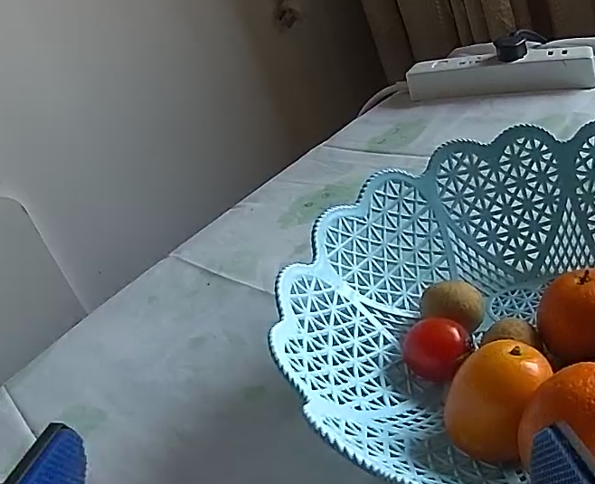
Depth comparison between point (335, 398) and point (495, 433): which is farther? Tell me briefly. Ranking point (335, 398) and point (495, 433) by depth, the farther comes out as point (335, 398).
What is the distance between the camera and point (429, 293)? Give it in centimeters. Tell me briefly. In camera coordinates, point (429, 293) has a depth of 23.1 cm.
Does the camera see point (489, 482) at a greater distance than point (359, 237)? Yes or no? no
